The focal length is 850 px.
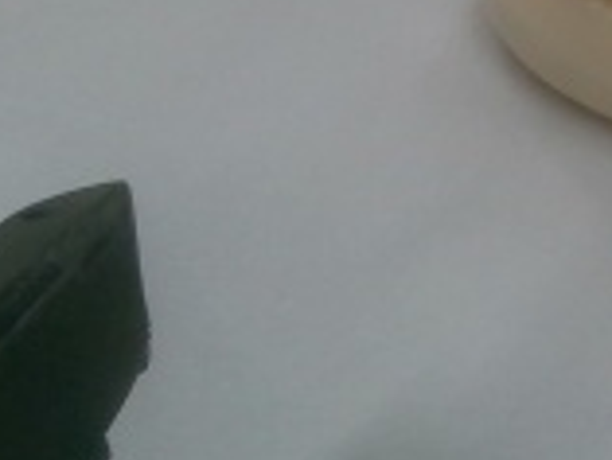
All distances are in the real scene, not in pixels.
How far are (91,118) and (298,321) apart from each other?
2.83 inches

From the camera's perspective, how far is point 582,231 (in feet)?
0.557

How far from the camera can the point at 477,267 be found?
0.167 metres

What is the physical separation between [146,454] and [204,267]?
0.038 metres

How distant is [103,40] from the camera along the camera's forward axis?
0.701 ft

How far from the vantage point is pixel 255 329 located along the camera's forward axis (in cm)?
16.2

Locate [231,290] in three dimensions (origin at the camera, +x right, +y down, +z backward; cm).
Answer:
(-1.3, 1.1, -16.8)

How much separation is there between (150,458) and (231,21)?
0.370ft

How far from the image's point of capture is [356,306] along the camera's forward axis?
0.164m

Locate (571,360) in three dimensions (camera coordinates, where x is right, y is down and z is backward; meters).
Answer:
(0.049, 0.024, -0.153)

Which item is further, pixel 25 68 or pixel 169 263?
pixel 25 68

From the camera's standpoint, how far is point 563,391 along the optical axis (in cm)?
15.0

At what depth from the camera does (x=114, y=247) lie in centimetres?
8.9

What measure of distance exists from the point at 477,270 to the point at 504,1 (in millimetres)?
64

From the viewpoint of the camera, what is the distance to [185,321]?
0.165 m

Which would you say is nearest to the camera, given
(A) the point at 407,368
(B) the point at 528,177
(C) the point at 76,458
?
(C) the point at 76,458

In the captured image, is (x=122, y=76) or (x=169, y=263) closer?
(x=169, y=263)

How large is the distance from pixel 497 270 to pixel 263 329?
0.047m

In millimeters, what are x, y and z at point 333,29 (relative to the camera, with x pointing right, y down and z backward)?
(7, -51, -212)

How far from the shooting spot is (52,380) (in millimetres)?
79

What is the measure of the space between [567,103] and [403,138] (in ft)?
0.133

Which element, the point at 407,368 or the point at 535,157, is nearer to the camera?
the point at 407,368

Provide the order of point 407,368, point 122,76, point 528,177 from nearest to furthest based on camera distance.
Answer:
point 407,368
point 528,177
point 122,76
